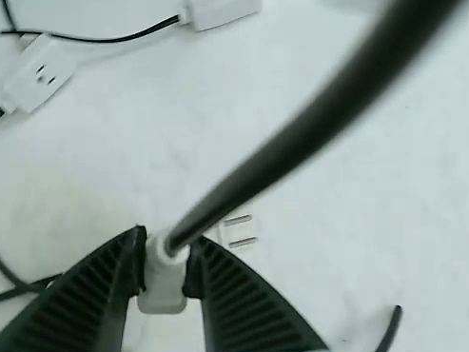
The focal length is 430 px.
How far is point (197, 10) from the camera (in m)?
0.27
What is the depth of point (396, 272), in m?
0.20
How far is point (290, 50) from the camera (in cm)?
26.4
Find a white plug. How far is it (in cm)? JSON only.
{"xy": [161, 289], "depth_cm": 12.5}
